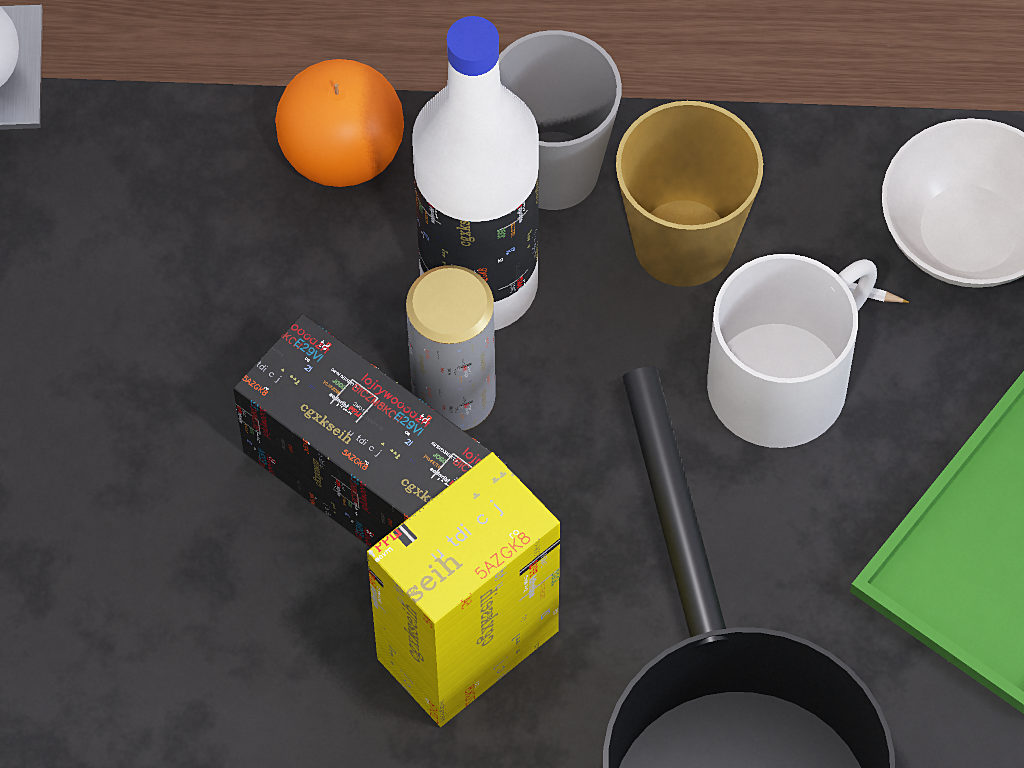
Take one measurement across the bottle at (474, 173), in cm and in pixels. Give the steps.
Real size ≈ 7.5 cm
Edges: (414, 173), (538, 173)
Size in pixels = 538 - 414 = 124 px
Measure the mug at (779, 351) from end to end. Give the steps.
Real size ≈ 12.5 cm
Edges: (756, 444), (804, 257)
Size in pixels = √((804 - 756)² + (444 - 257)²) = 193 px
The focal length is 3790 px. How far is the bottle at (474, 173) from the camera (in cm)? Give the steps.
Distance from the camera = focal length · real size / size in pixels = 3790 · 7.5 / 124 = 229.2 cm
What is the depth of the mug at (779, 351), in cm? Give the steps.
Distance from the camera = focal length · real size / size in pixels = 3790 · 12.5 / 193 = 245.5 cm
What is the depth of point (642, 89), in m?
3.471
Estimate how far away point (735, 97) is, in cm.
346.7
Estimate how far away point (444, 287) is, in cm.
229.1
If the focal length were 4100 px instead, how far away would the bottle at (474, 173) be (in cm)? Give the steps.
Distance from the camera = focal length · real size / size in pixels = 4100 · 7.5 / 124 = 248.0 cm
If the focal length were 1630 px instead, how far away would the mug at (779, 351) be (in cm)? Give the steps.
Distance from the camera = focal length · real size / size in pixels = 1630 · 12.5 / 193 = 105.6 cm
